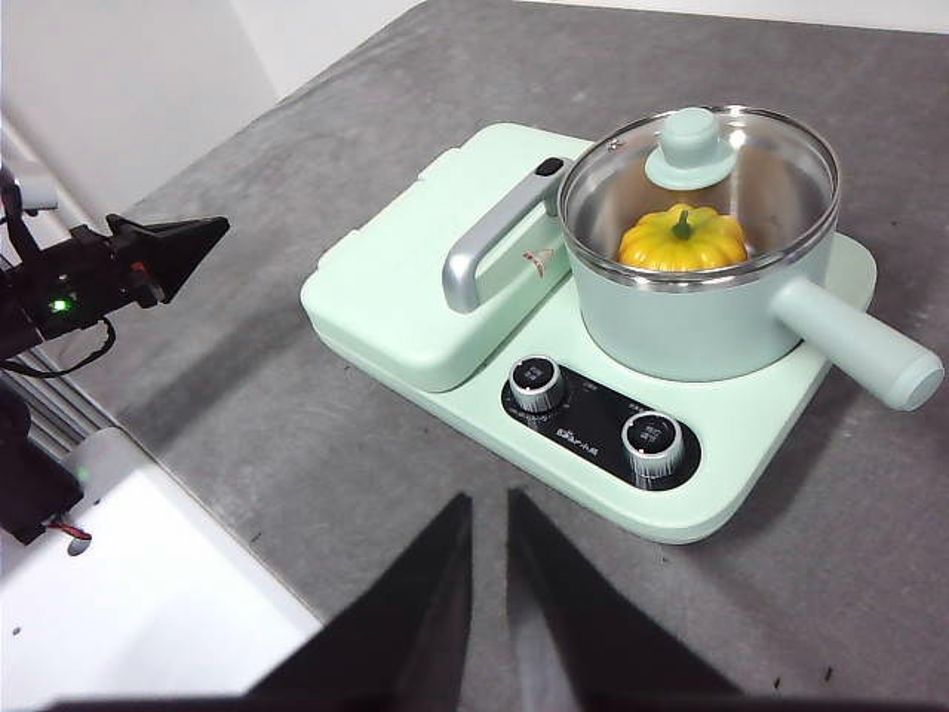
With the gripper opened to 210 millimeters, will the lid located at <752, 163> fit between the fingers? (yes/no) Yes.
Estimate the knob located at <536, 378>'s real width, not how big it looks in the image. Report lengths in mm. Tell me briefly. About 32 millimeters, judging by the image.
How far does the camera sit from the yellow pumpkin located at <684, 238> in mm? Answer in a sentence. I'd estimate 421 millimeters.
